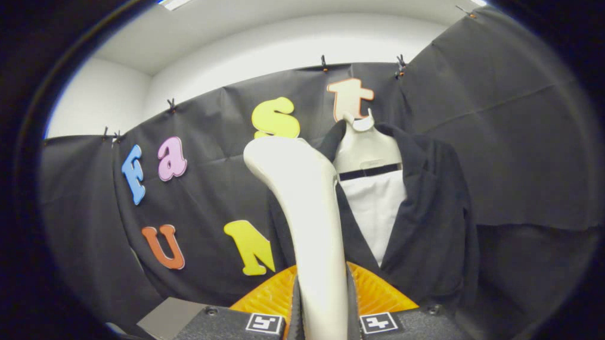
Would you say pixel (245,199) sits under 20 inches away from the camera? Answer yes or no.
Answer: No
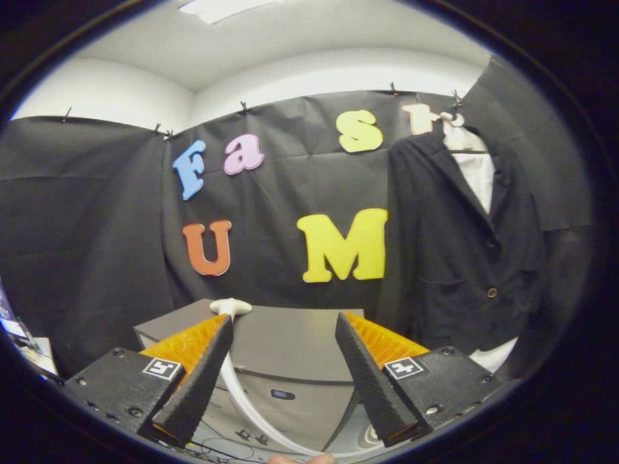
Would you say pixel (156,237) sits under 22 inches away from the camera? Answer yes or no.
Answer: No
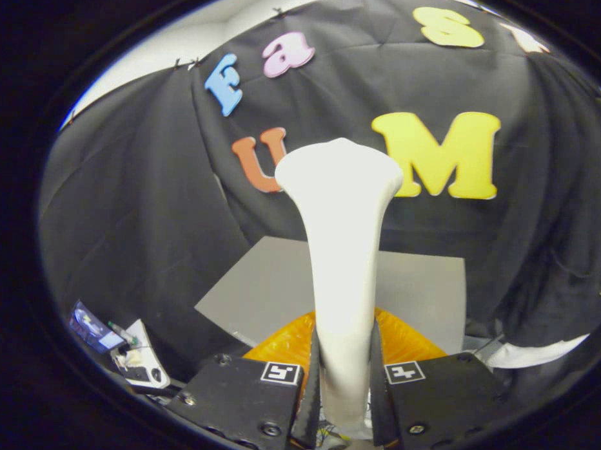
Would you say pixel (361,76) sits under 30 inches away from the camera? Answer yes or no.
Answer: Yes
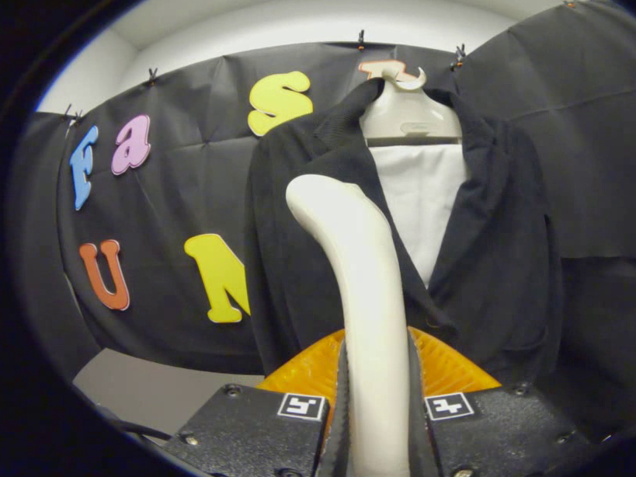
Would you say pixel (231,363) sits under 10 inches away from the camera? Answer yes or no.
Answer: No
